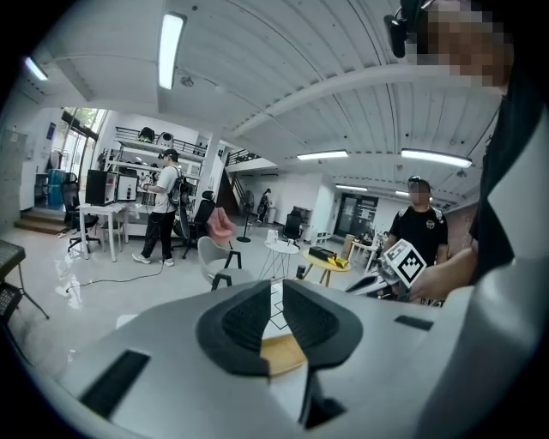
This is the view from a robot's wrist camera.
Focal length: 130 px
Input: What's the distance between point (296, 189) and point (347, 134)?
A. 3.12 m B. 0.65 m C. 6.83 m D. 1.43 m
Output: A
Input: What's the distance between point (389, 187) and point (161, 211)?
A. 6.01 m B. 3.43 m
Output: A
Input: What's the distance between point (253, 247) and point (196, 106)?
A. 1.60 m B. 16.93 m C. 3.51 m D. 7.71 m
Output: C
Input: I'd like to know how much farther point (253, 247) is than point (195, 223) from where the camera is.
A. 2.23 m B. 1.22 m
Output: B
